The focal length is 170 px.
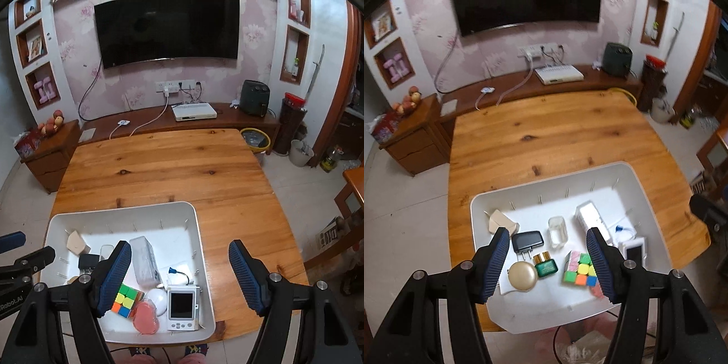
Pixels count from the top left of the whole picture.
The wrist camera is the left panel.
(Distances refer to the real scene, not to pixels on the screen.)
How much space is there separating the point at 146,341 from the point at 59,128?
4.883 feet

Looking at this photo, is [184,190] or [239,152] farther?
[239,152]

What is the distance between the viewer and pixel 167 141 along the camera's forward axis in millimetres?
576

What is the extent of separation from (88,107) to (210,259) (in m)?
1.541

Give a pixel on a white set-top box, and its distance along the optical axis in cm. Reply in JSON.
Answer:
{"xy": [194, 111], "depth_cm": 123.5}

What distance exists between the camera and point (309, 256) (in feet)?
2.790

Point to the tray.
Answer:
(200, 240)

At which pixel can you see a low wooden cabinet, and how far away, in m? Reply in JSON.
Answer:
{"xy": [178, 123], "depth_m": 1.202}

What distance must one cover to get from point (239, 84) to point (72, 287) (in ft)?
5.551

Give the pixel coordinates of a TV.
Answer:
(166, 30)

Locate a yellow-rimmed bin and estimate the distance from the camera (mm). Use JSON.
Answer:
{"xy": [255, 138], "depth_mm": 1230}

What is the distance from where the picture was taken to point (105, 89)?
119.0 centimetres

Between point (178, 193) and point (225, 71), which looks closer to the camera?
point (178, 193)

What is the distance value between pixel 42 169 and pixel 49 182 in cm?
17.0

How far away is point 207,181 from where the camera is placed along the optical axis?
452mm

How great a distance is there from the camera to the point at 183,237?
0.347m

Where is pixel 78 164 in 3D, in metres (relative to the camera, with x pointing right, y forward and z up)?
(-0.352, 0.516, 0.065)

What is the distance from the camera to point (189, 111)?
48.73 inches

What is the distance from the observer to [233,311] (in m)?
0.241

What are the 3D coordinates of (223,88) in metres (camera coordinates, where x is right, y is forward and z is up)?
(0.366, 1.360, 0.847)

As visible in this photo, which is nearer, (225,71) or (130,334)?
(130,334)

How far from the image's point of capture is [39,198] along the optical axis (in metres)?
1.227

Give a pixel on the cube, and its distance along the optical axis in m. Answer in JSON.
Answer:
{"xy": [124, 301], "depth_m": 0.216}
